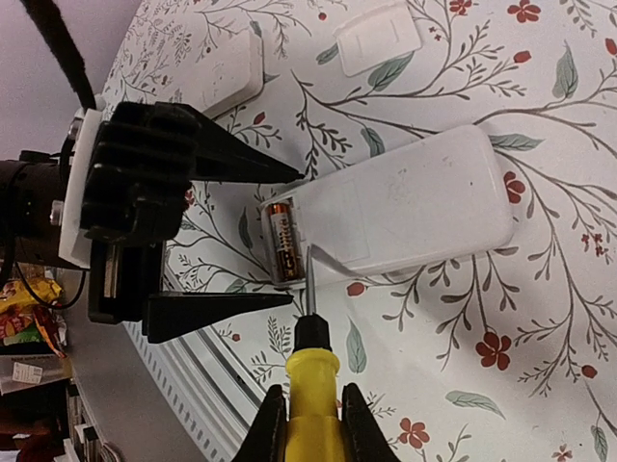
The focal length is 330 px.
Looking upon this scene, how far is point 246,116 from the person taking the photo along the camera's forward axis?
226 mm

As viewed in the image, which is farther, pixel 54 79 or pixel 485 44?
pixel 54 79

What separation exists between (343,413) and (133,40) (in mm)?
542

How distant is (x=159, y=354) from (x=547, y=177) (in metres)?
0.339

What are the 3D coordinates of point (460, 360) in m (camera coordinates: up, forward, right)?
(-0.062, 0.136, 0.071)

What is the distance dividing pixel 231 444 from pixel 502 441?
0.203 metres

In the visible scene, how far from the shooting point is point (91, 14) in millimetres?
395

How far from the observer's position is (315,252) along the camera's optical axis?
16.6 centimetres

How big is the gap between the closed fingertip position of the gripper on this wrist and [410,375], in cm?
7.8

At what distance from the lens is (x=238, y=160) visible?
0.538ft

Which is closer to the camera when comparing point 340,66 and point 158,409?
point 340,66

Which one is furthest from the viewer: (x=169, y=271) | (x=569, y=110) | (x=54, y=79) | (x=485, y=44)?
(x=54, y=79)

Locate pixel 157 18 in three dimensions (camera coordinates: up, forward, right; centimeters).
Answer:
(28.8, 35.3, -20.8)

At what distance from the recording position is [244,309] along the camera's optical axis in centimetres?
15.7

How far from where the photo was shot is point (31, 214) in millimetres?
120

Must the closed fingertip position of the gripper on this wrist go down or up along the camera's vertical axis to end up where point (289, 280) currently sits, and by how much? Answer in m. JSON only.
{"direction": "up", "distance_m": 0.025}

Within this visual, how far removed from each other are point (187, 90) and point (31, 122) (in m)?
0.452

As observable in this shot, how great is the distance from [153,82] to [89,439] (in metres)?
0.654

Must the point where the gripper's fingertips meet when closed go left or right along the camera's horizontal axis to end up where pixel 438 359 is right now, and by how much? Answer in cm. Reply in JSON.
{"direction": "right", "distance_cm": 6.0}

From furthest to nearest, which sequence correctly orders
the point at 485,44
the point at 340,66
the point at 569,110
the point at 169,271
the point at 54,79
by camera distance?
the point at 54,79 > the point at 169,271 > the point at 340,66 > the point at 485,44 > the point at 569,110

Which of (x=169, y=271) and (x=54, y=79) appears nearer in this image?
(x=169, y=271)

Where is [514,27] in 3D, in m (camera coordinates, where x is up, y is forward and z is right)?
(0.101, 0.121, 0.102)

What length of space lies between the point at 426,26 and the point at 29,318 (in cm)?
85.2

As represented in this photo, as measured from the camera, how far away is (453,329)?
0.139 meters

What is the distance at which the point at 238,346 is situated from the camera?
0.729 ft

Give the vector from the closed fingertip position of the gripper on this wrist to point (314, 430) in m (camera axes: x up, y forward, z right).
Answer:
(0.005, -0.026, 0.000)

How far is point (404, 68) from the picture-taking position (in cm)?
15.7
